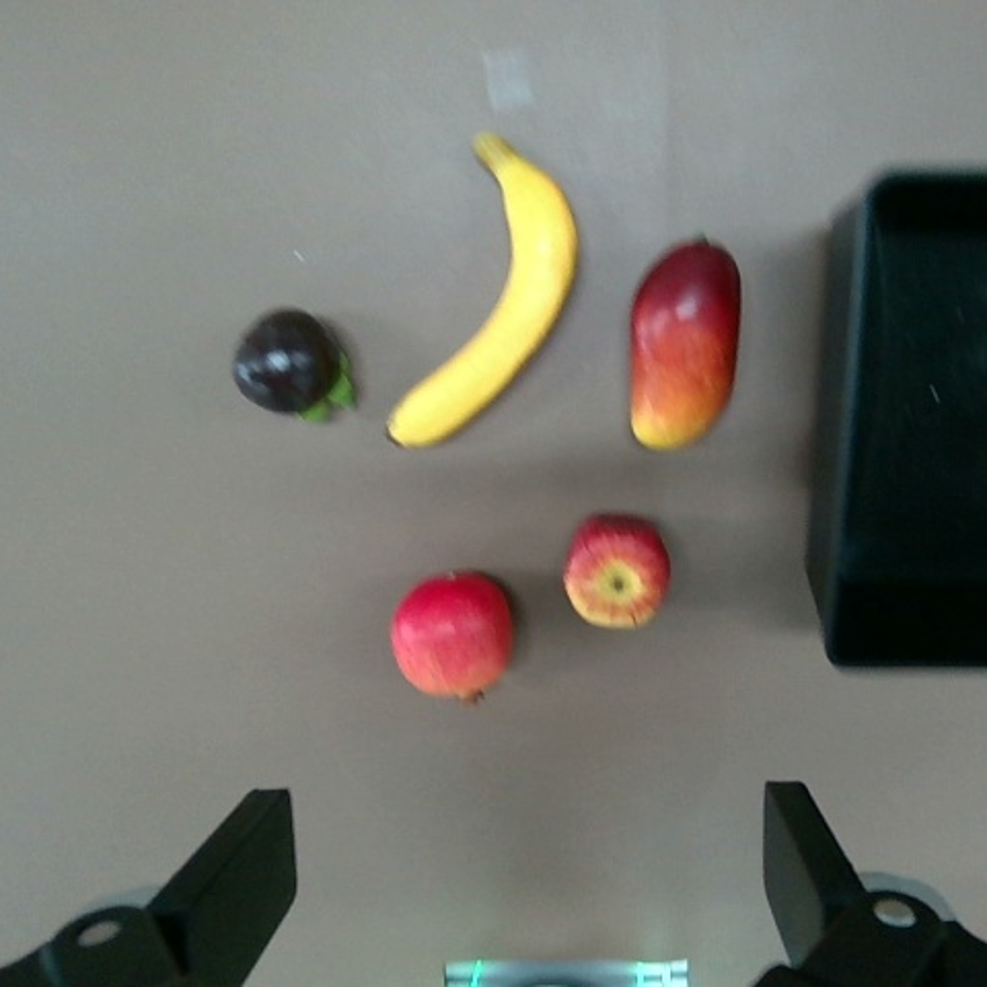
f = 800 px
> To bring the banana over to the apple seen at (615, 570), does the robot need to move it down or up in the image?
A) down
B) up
A)
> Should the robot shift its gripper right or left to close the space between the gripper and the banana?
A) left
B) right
A)
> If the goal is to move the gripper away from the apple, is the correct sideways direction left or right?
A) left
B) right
A)
